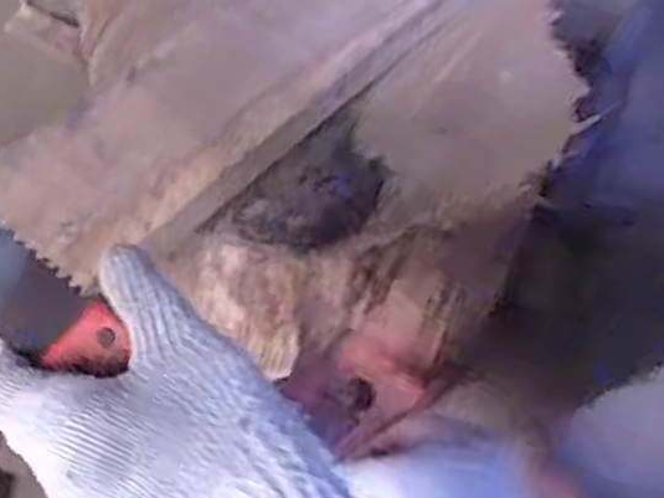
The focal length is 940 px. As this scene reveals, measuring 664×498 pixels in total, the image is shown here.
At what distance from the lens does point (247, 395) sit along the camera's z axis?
341 mm

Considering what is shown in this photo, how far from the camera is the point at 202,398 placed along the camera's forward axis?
0.333 m

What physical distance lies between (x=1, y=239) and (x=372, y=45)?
0.375 metres

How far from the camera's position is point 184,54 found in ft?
2.106

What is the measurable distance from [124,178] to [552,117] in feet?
0.896

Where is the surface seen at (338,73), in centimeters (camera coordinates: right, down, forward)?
(0.2, -11.9, 65.7)

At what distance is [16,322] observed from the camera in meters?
0.349

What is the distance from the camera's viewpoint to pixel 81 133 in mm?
578

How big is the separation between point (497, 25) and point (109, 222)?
0.294m

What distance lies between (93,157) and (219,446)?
0.299 m

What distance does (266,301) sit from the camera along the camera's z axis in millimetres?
672

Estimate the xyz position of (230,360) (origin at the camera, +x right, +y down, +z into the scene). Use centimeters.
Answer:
(-3.8, 4.1, 34.8)

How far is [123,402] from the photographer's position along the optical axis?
12.79 inches

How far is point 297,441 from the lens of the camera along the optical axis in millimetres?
338

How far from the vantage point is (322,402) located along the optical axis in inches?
29.73

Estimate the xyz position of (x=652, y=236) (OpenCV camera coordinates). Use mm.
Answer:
(196, -9, 679)

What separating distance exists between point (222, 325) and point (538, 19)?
1.009 feet
